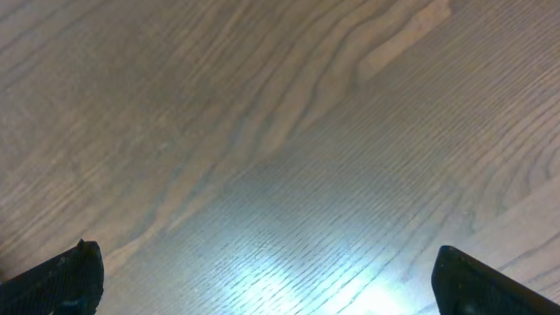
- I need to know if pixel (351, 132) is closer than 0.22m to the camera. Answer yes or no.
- no
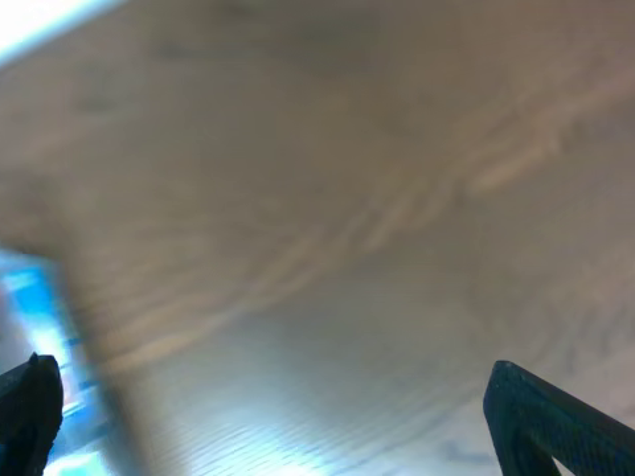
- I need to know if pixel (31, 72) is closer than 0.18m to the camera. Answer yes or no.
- no
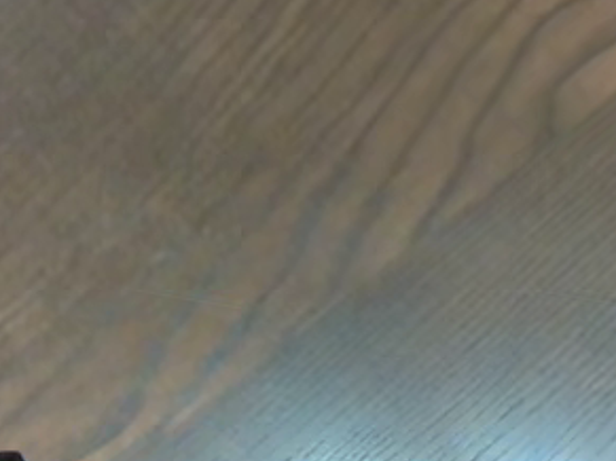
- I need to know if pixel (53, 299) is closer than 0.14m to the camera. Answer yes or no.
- no
